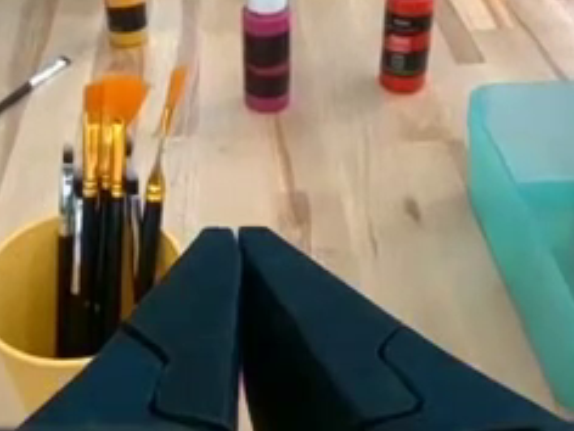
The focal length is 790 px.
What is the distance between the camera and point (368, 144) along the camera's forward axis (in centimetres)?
53.6

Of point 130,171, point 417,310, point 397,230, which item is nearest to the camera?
point 130,171

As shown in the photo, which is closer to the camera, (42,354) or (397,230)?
(42,354)

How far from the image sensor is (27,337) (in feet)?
1.07

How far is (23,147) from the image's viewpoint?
1.735 feet

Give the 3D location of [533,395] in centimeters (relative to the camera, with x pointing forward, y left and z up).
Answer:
(39.1, -11.1, -8.1)

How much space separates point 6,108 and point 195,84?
0.474ft

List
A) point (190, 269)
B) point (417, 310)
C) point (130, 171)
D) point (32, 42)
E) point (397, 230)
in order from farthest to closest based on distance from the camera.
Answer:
1. point (32, 42)
2. point (397, 230)
3. point (417, 310)
4. point (130, 171)
5. point (190, 269)

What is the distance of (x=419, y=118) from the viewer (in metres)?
0.56

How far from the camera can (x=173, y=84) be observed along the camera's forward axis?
586 millimetres

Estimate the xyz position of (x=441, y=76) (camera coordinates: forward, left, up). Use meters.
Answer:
(0.600, -0.113, 0.104)

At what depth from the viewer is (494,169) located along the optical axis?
1.418 feet

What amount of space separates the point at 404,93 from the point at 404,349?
52.4 cm

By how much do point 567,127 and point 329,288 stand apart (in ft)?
1.41

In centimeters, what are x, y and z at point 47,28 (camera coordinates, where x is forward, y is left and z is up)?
(66.2, 21.1, 16.4)

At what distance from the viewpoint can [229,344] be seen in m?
0.07

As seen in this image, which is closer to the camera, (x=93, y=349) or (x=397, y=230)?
(x=93, y=349)

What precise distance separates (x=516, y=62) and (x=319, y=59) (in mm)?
148

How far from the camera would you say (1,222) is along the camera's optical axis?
0.47 m

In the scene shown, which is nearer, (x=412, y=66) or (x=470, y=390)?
(x=470, y=390)

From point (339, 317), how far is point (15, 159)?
480mm

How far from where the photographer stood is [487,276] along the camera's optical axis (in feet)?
1.47

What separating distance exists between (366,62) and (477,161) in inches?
7.26
